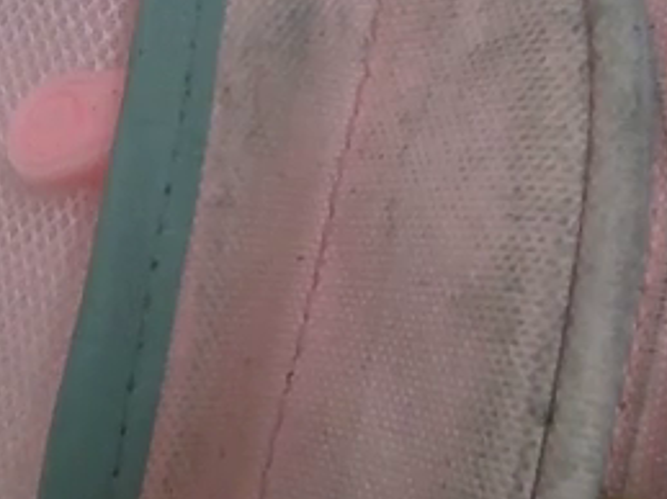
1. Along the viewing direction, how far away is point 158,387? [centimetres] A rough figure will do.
10 centimetres
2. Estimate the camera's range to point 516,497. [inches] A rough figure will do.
4 inches
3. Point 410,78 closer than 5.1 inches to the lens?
Yes
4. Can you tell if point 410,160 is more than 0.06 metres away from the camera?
Yes
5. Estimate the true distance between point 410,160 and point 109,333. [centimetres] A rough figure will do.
4 centimetres
